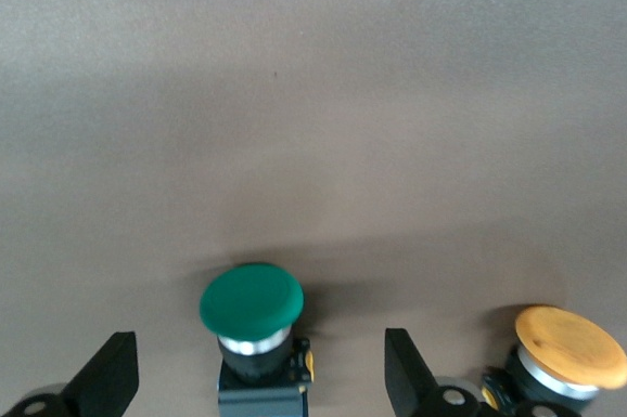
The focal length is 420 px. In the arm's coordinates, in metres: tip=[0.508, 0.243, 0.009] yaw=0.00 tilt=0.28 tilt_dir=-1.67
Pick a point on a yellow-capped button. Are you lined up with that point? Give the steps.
Yellow-capped button: at (568, 350)
Where the gripper would land: (263, 339)
Offset right in the image ≈ 0.117 m
Offset up in the image ≈ -0.002 m
Image right, in the arm's axes = (cos(yaw), sin(yaw)) = (cos(0.00), sin(0.00)) = (1.000, 0.000)
Image up, in the arm's axes = (-sin(yaw), cos(yaw)) = (0.000, 1.000)
Move = offset right × image right + offset up × image up = 0.117 × (1.000, 0.000) + (-0.002) × (0.000, 1.000) = (0.117, -0.002) m
Goal = tip + move = (0.508, 0.243) + (0.117, -0.002) = (0.625, 0.241) m
Distance to move = √(0.117² + (-0.002)²) = 0.117 m
Lined up (within 0.02 m)? 0.117 ≥ 0.02, so no
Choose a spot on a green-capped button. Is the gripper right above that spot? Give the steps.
Green-capped button: at (252, 308)
Where the gripper would land: (263, 339)
Offset right in the image ≈ -0.003 m
Offset up in the image ≈ 0.018 m
Image right, in the arm's axes = (cos(yaw), sin(yaw)) = (cos(0.00), sin(0.00)) = (1.000, 0.000)
Image up, in the arm's axes = (-sin(yaw), cos(yaw)) = (0.000, 1.000)
Move = offset right × image right + offset up × image up = -0.003 × (1.000, 0.000) + 0.018 × (0.000, 1.000) = (-0.003, 0.018) m
Goal = tip + move = (0.508, 0.243) + (-0.003, 0.018) = (0.505, 0.261) m
Distance to move = √((-0.003)² + 0.018²) = 0.018 m
Lined up (within 0.02 m)? 0.018 < 0.02, so yes
